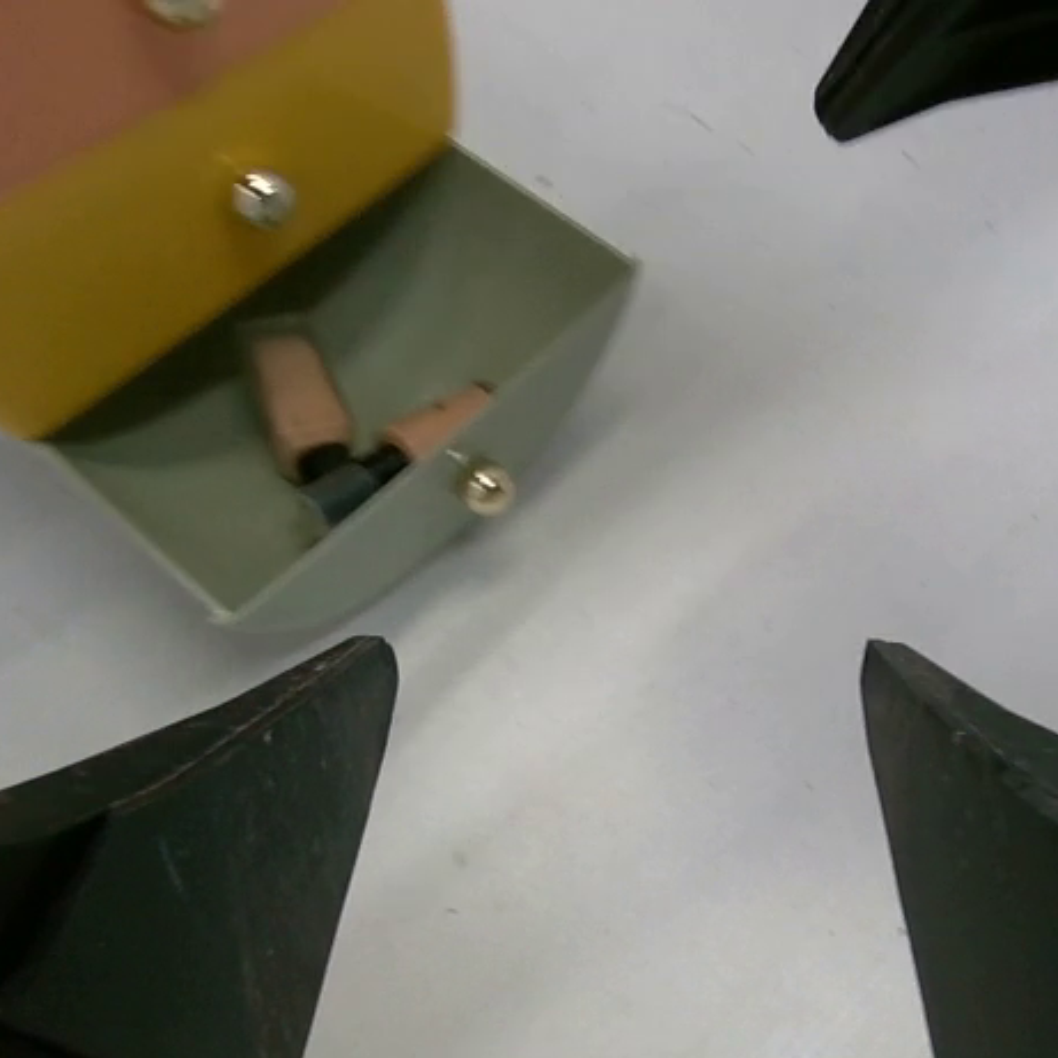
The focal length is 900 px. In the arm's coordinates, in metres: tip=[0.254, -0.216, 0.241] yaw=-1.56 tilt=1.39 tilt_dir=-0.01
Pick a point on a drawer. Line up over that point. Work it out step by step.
Drawer: pixel (79, 276)
Spot straight below the gripper: (577, 885)
Offset right in the picture ≈ -0.170 m
Offset up in the picture ≈ 0.156 m
Picture right, in the arm's axes = (cos(yaw), sin(yaw)) = (cos(-1.56), sin(-1.56)) = (0.011, -1.000)
Picture up, in the arm's axes = (-sin(yaw), cos(yaw)) = (1.000, 0.011)
Move = offset right * picture right + offset up * picture up = -0.170 * (0.011, -1.000) + 0.156 * (1.000, 0.011) = (0.154, 0.172) m
New position = tip + move = (0.254, -0.216) + (0.154, 0.172) = (0.408, -0.044) m
Distance to move = sqrt(0.154^2 + 0.172^2) = 0.231 m
Already lined up (within 0.02 m)? 0.231 >= 0.02, so no
